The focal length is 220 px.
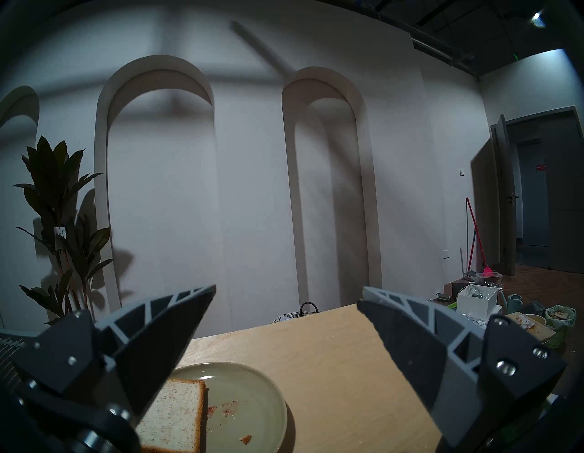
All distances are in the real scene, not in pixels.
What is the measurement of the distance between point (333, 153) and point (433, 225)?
4.106ft

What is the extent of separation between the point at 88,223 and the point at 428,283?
9.346 feet

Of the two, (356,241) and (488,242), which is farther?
(488,242)

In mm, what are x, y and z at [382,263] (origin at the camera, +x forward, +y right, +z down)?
(1925, 824, 324)

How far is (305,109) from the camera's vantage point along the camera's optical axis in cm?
189.0

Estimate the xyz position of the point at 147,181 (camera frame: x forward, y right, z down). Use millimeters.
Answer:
(1495, -1006, -326)

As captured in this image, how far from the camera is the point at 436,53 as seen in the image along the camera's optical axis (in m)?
2.50

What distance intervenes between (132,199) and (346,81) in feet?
6.49

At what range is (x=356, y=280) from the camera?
2066mm

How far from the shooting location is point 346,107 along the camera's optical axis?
6.640 ft

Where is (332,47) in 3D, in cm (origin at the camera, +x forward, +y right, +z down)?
(176.0, 37.9, -158.4)

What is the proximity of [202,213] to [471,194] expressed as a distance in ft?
10.89

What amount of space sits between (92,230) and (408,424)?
1705 millimetres

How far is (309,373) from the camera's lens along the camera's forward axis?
0.30 meters

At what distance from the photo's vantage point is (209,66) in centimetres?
143.7

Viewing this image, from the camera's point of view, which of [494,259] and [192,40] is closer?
[192,40]

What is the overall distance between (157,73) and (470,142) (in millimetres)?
3756

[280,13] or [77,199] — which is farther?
[280,13]

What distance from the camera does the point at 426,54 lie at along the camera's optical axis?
2.49 m

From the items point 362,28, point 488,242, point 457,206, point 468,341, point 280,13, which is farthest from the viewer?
point 488,242

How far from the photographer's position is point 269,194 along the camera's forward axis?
5.228ft

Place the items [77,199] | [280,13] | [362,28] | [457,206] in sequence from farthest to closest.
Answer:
[457,206] > [362,28] > [280,13] > [77,199]

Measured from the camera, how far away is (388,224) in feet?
6.36
